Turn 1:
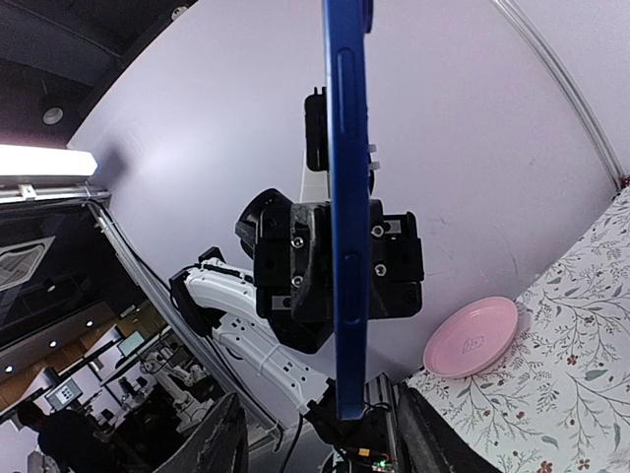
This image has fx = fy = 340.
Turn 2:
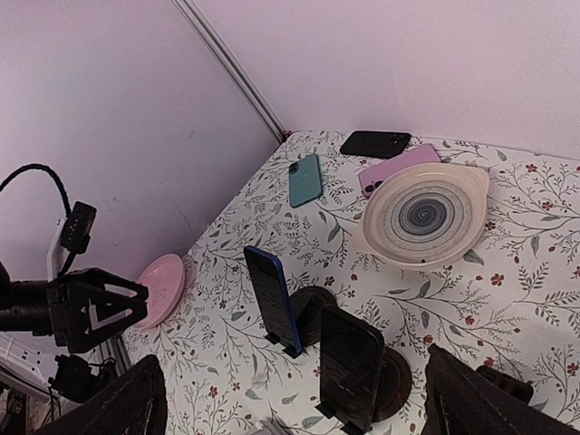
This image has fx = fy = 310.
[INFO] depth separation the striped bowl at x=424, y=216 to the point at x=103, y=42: 11.8 centimetres
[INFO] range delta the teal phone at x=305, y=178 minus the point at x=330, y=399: 34.4 centimetres
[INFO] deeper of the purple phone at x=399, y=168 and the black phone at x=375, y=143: the black phone
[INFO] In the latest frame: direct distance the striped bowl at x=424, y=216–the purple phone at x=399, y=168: 12.5 centimetres
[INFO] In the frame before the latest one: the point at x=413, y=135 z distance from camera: 62.3 centimetres
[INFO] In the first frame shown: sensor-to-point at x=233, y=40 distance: 61.9 centimetres
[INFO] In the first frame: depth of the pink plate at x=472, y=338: 56.0 centimetres
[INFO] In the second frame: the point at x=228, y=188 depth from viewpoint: 82.8 centimetres
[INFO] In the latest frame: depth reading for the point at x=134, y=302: 26.0 centimetres
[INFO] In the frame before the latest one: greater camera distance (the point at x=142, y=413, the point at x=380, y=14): the point at x=142, y=413
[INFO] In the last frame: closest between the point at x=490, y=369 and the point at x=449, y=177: the point at x=490, y=369
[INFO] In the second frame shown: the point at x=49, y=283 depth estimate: 23.4 centimetres
